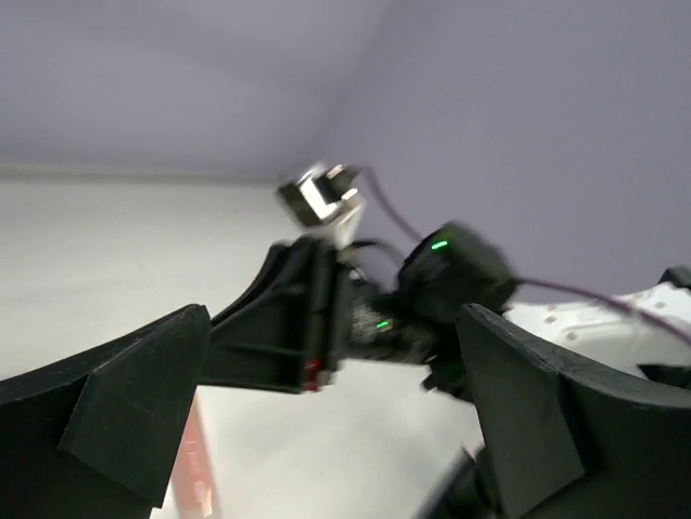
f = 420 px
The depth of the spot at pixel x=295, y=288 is 27 cm.
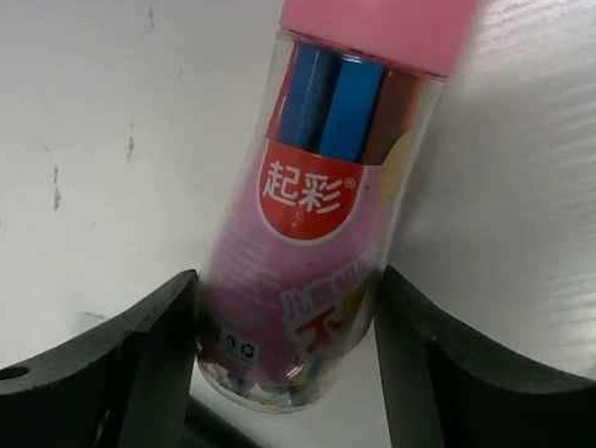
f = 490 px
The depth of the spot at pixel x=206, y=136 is 16 cm.
